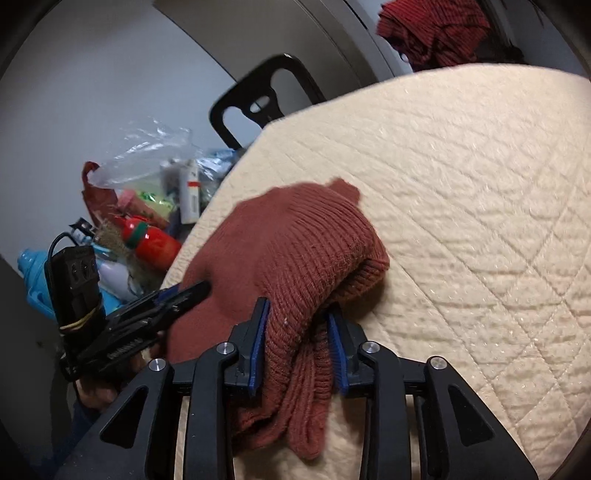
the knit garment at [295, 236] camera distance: 137 mm
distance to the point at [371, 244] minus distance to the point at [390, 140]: -92 mm
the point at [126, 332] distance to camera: 133 mm
